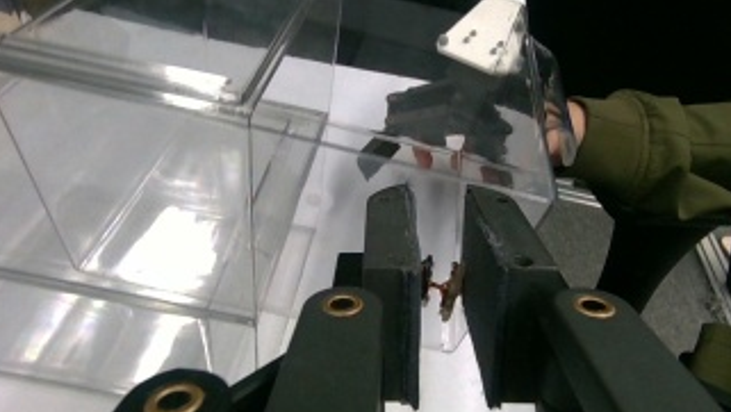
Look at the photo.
Relative to the camera, pixel (x=606, y=226) is deeper than pixel (x=335, y=103) by 1.06 m.
Pixel (x=606, y=226) and pixel (x=433, y=23) are 1.29 m apart.
The straight-line distance between pixel (x=711, y=274) and pixel (x=351, y=39) is 1.38 m.
The nearer to the camera, of pixel (x=433, y=23) and pixel (x=711, y=274), is pixel (x=433, y=23).
